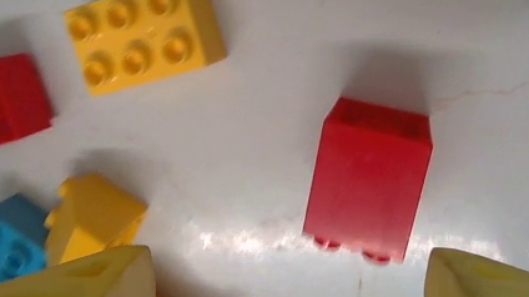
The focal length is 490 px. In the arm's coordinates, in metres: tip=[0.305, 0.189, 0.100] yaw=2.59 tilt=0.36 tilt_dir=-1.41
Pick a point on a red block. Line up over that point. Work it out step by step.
Red block: pixel (376, 149)
Going straight down, the gripper lands at: (333, 174)
Offset right in the picture ≈ 0.012 m
Offset up in the picture ≈ 0.010 m
Picture right, in the arm's axes = (cos(yaw), sin(yaw)) = (cos(2.59), sin(2.59)) = (-0.852, 0.524)
Picture up, in the arm's axes = (-sin(yaw), cos(yaw)) = (-0.524, -0.852)
Move = offset right · picture right + offset up · picture up = 0.012 · (-0.852, 0.524) + 0.010 · (-0.524, -0.852) = (-0.015, -0.002) m
Target = tip + move = (0.305, 0.189) + (-0.015, -0.002) = (0.290, 0.187) m
Length of the move = √((-0.015)² + (-0.002)²) = 0.015 m
Lined up before the move (within 0.02 m)? 0.015 < 0.02, so yes
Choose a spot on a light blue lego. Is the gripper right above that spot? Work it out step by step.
Light blue lego: pixel (6, 251)
Going straight down, the gripper lands at: (333, 174)
Offset right in the picture ≈ -0.135 m
Offset up in the picture ≈ -0.050 m
Picture right, in the arm's axes = (cos(yaw), sin(yaw)) = (cos(2.59), sin(2.59)) = (-0.852, 0.524)
Picture up, in the arm's axes = (-sin(yaw), cos(yaw)) = (-0.524, -0.852)
Move = offset right · picture right + offset up · picture up = -0.135 · (-0.852, 0.524) + (-0.050) · (-0.524, -0.852) = (0.141, -0.028) m
Target = tip + move = (0.305, 0.189) + (0.141, -0.028) = (0.446, 0.161) m
Length of the move = √(0.141² + (-0.028)²) = 0.144 m
Lined up (within 0.02 m)? 0.144 ≥ 0.02, so no
